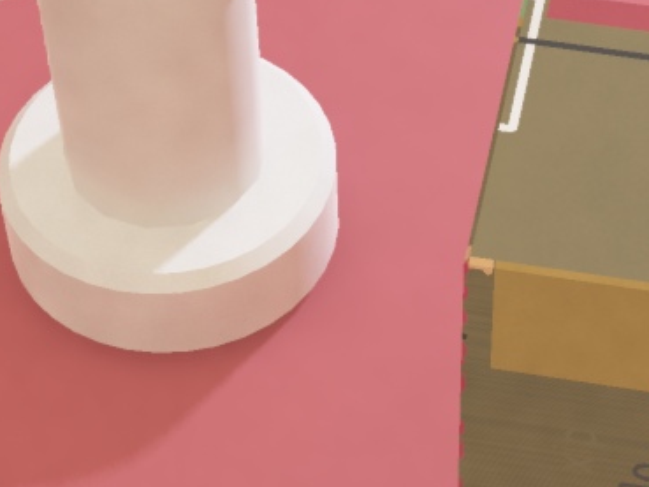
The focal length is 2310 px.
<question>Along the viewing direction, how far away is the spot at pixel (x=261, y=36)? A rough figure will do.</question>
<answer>roughly 75 cm</answer>
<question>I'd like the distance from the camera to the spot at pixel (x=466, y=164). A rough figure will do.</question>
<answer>roughly 71 cm</answer>
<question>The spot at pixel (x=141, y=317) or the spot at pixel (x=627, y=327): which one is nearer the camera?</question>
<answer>the spot at pixel (x=627, y=327)</answer>
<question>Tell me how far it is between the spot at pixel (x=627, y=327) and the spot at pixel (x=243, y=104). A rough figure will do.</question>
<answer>roughly 32 cm</answer>
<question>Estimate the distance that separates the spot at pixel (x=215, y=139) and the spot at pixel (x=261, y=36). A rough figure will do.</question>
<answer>roughly 12 cm</answer>
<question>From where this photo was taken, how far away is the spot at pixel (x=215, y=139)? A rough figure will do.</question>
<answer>roughly 63 cm</answer>
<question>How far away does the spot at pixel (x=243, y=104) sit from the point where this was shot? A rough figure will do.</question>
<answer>roughly 64 cm</answer>
